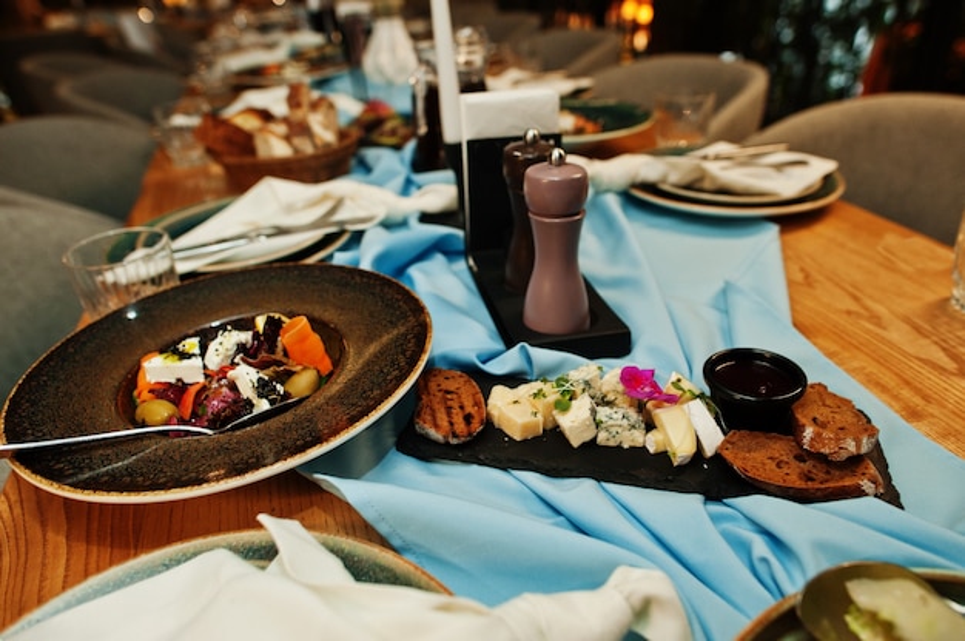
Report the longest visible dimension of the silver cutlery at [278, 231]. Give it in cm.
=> 22.7
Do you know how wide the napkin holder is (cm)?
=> 12.8
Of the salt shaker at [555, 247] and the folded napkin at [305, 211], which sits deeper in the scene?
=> folded napkin
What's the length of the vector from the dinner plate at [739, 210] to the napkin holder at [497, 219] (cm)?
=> 27.9
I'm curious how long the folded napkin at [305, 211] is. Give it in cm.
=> 33.0
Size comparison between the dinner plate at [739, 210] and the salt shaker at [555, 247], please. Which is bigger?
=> dinner plate
